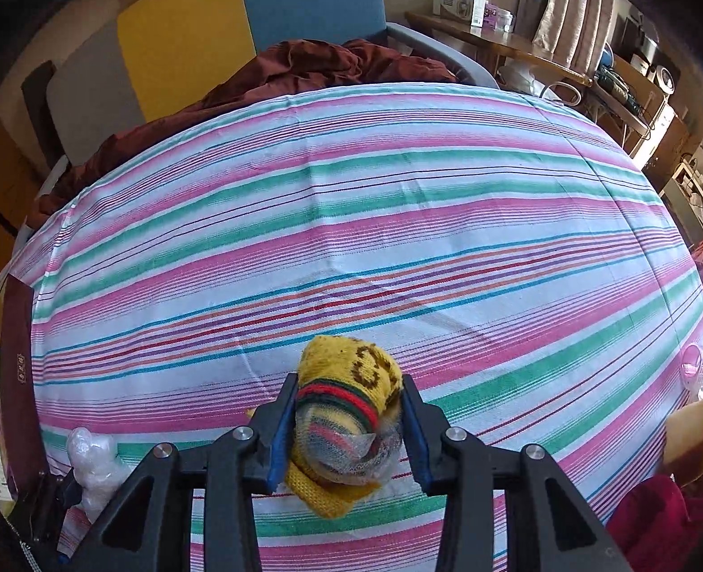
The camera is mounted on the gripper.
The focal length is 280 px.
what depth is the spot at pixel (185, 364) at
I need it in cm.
Approximately 13.9 cm.

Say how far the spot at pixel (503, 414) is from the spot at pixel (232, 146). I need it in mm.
About 310 mm apart.

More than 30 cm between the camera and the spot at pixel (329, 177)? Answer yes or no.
no

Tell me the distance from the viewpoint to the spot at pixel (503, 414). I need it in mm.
It's 121 mm away.

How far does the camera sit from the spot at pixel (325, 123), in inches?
The spot at pixel (325, 123) sits about 9.4 in away.

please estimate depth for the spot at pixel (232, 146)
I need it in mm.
Somewhere near 232 mm.

